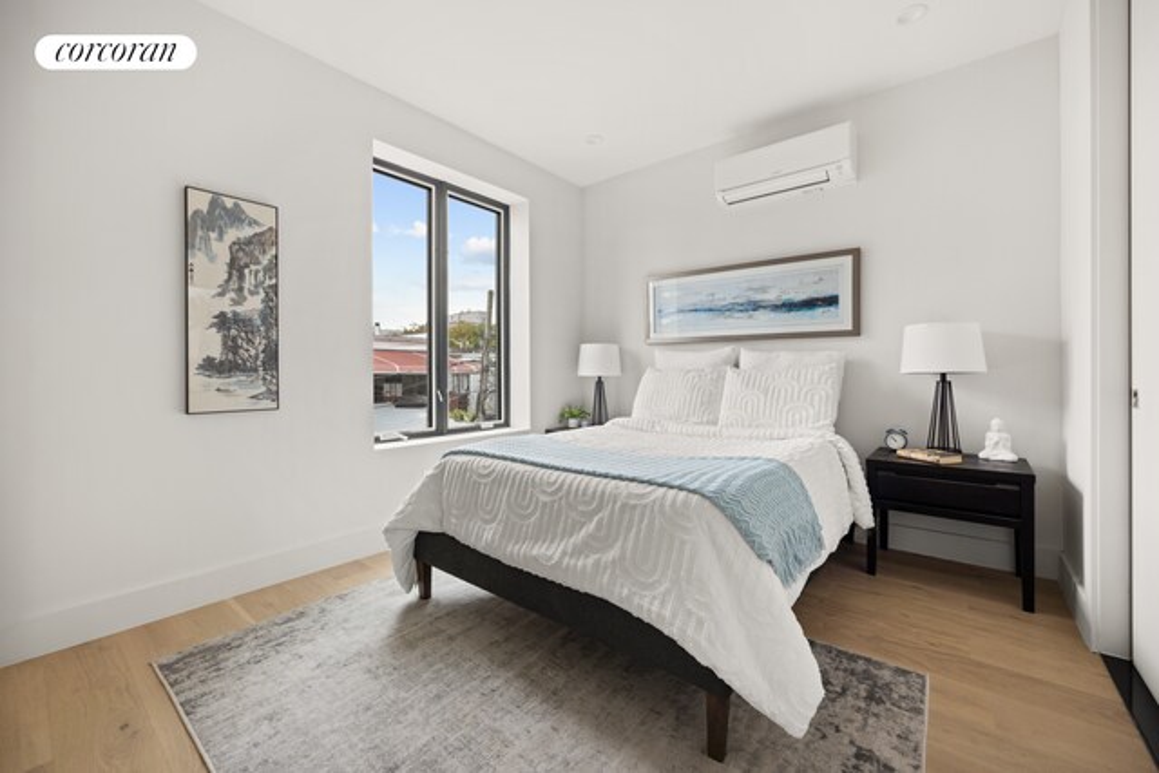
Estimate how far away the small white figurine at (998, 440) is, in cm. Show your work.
Opposite edges: (998, 417), (998, 461)
Real size ≈ 21.7 cm
Size in pixels = 461 − 417 = 44 px
Focal length ≈ 510 px
Distance from the camera = focal length × real size ÷ size in pixels = 510 × 21.7 ÷ 44 = 251.5 cm
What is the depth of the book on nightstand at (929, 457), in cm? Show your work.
Opposite edges: (896, 452), (962, 460)
Real size ≈ 32.6 cm
Size in pixels = √((962 − 896)² + (460 − 452)²) = 66 px
Distance from the camera = focal length × real size ÷ size in pixels = 510 × 32.6 ÷ 66 = 251.9 cm
